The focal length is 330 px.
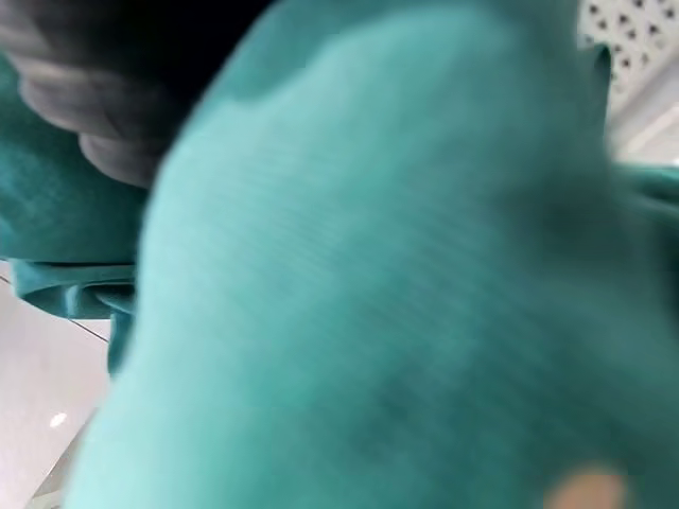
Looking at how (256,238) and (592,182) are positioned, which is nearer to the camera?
(592,182)

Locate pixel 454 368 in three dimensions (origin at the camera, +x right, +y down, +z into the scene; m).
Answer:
(0.023, 0.017, 0.058)

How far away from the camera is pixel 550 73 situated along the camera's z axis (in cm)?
3.2

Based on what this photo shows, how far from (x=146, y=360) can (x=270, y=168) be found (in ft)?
0.17

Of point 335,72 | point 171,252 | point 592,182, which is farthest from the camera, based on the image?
point 171,252

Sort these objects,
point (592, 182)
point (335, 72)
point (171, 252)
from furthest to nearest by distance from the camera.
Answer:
point (171, 252), point (335, 72), point (592, 182)

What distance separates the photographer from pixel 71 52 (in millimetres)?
74

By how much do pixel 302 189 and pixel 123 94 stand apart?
0.07 metres

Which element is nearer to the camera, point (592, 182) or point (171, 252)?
point (592, 182)

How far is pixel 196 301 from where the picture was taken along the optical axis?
0.07 metres

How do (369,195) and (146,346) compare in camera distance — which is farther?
(146,346)

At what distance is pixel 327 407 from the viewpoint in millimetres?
56

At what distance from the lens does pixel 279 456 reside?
7.4 cm

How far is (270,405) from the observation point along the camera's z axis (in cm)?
6.7

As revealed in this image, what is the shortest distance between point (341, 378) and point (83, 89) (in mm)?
87

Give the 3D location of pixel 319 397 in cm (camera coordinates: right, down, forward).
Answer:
(-0.1, 2.6, 6.8)

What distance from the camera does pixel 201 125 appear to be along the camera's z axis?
7.5 cm

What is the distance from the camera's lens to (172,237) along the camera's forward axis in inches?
2.94

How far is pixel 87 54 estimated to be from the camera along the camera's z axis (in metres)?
0.07

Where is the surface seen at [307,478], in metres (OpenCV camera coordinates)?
(-0.004, 0.046, 0.073)

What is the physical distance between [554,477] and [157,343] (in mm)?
79

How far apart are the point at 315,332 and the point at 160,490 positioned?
48mm

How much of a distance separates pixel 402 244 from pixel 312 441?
1.42 inches
